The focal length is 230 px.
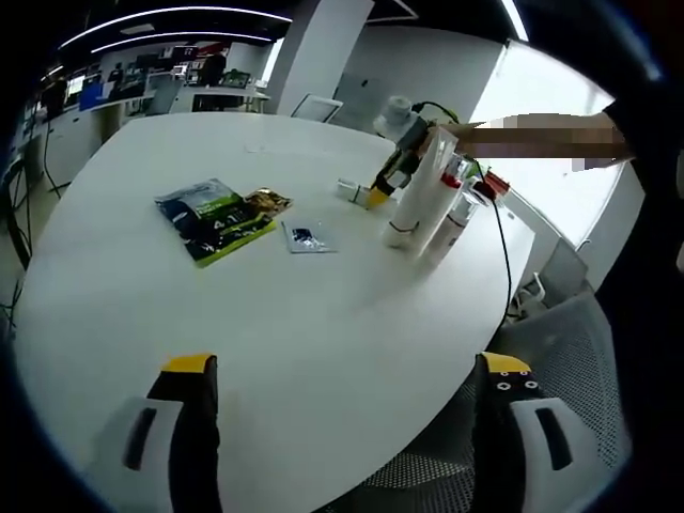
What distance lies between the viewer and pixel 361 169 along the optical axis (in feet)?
1.985

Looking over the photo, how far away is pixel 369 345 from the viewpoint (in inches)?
7.93

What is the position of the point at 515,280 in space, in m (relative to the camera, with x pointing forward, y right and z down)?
(0.450, 0.425, 0.063)

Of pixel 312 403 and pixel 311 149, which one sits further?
pixel 311 149

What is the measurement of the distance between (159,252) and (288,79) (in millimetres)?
2851

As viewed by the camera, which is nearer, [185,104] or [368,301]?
[368,301]

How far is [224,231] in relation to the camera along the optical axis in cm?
24.1

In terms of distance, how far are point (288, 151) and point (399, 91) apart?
9.368 ft

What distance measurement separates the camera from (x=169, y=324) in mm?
140

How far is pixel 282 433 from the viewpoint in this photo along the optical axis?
4.64 inches

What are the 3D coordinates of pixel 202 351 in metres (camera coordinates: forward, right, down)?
(0.140, -0.113, 0.075)

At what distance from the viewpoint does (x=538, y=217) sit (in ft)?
5.522

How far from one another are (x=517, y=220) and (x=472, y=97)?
164.5cm

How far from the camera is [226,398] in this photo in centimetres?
12.1

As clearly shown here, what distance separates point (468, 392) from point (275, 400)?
19.7 cm

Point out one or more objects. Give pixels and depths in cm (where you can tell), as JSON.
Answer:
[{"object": "small gold packet", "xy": [267, 204], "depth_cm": 31.4}, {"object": "green packet", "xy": [211, 222], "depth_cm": 24.1}, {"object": "slimmer bottle", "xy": [460, 219], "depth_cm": 29.1}, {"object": "white tube", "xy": [415, 204], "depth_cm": 30.0}, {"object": "big round white table", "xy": [320, 321], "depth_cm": 20.5}, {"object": "little clear sachet", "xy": [307, 239]}]

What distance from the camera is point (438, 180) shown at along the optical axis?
0.288 meters

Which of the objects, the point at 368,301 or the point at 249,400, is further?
the point at 368,301
